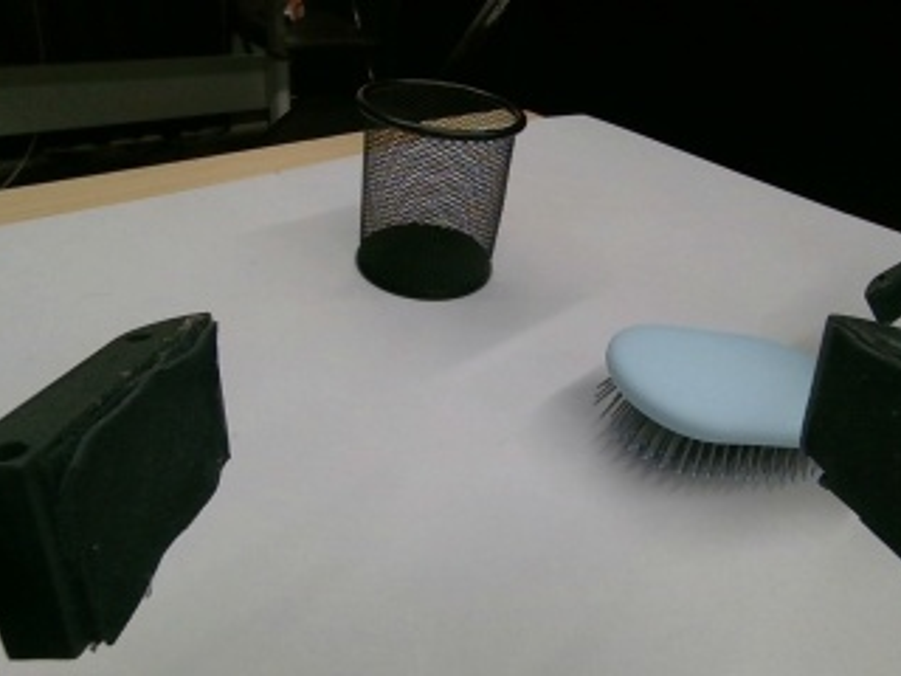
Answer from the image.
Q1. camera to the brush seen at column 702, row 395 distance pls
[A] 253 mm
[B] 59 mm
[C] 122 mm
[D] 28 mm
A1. A

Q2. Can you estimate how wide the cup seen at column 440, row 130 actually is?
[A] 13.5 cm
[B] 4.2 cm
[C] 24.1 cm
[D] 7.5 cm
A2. D

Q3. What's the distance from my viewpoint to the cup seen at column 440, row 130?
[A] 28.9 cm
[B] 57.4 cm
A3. A

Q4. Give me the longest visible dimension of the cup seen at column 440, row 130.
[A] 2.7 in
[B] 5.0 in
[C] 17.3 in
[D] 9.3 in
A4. B

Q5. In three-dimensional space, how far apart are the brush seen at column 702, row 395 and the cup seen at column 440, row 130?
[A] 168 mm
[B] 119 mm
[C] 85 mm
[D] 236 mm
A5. A

